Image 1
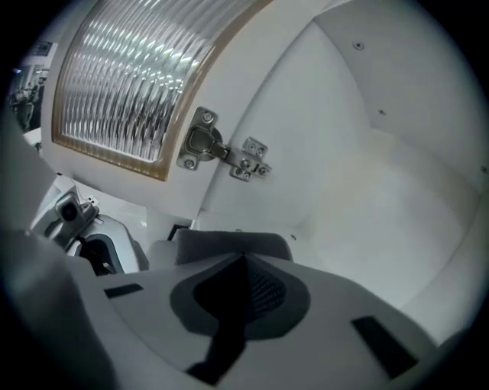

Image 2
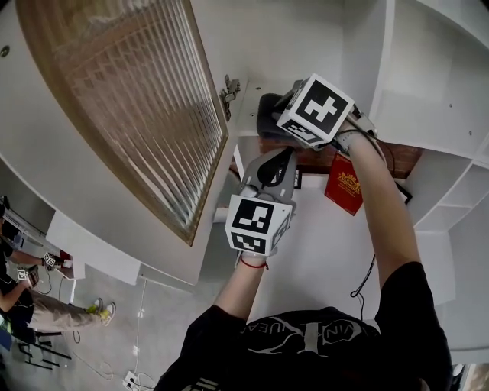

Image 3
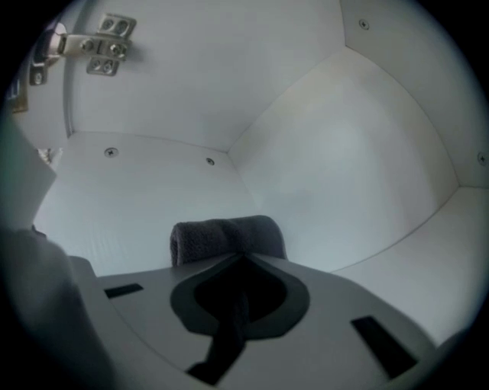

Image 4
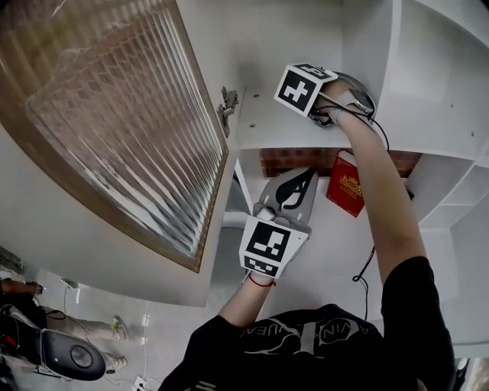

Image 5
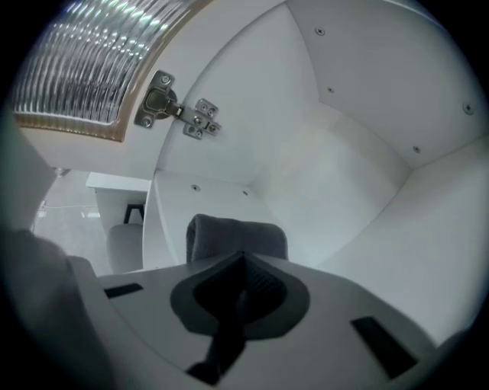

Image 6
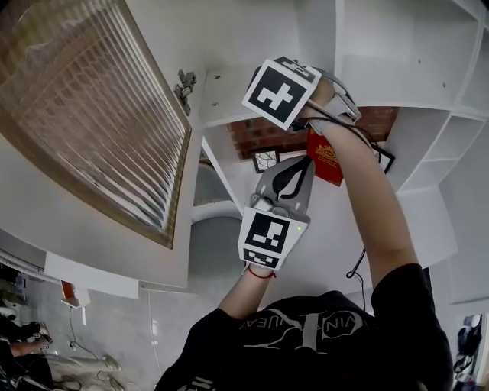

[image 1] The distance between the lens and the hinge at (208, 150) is 4 inches.
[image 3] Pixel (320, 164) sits 5 inches from the camera.
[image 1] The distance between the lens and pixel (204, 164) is 4 inches.
